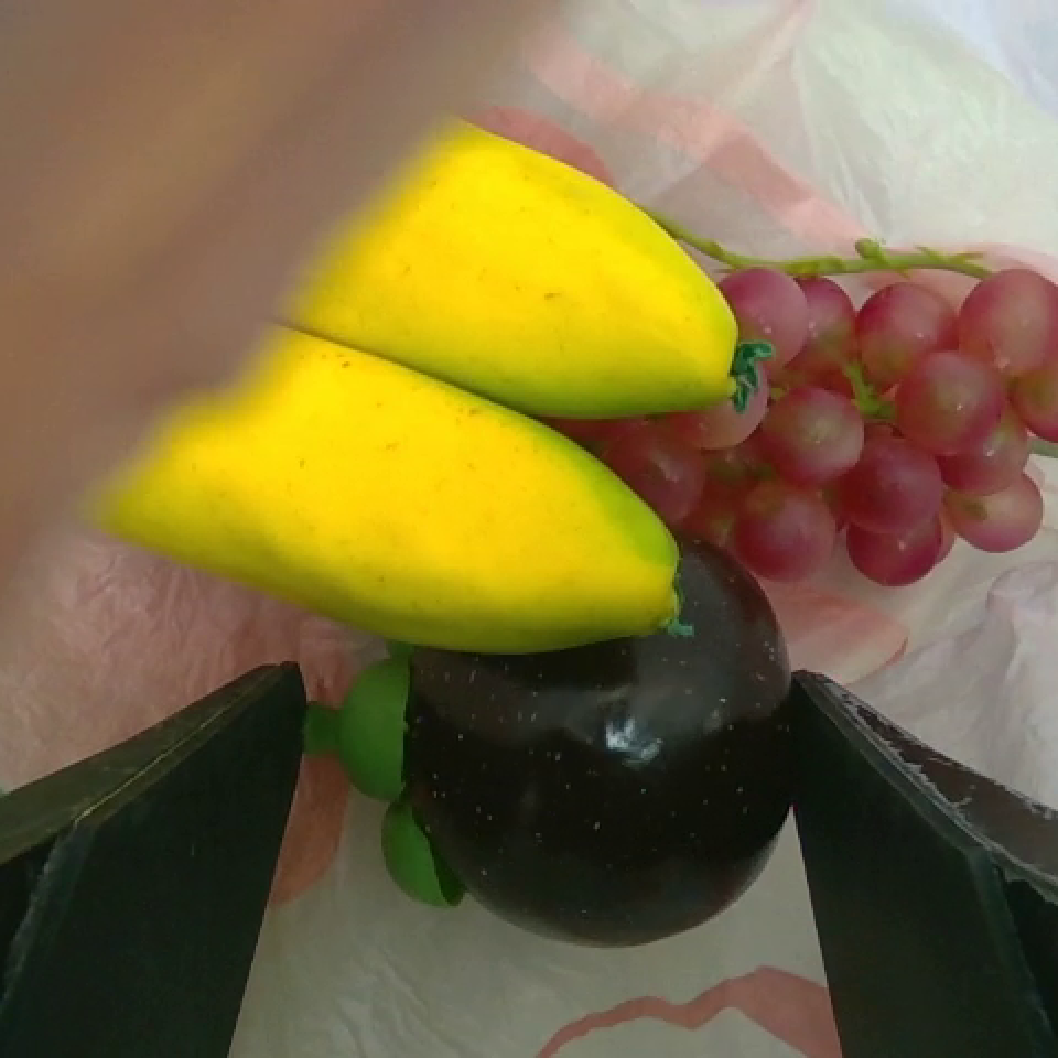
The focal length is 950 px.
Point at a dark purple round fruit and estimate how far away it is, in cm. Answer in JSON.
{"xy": [602, 772], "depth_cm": 11.5}
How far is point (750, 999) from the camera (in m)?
0.192
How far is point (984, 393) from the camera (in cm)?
15.9
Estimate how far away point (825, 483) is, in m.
0.166
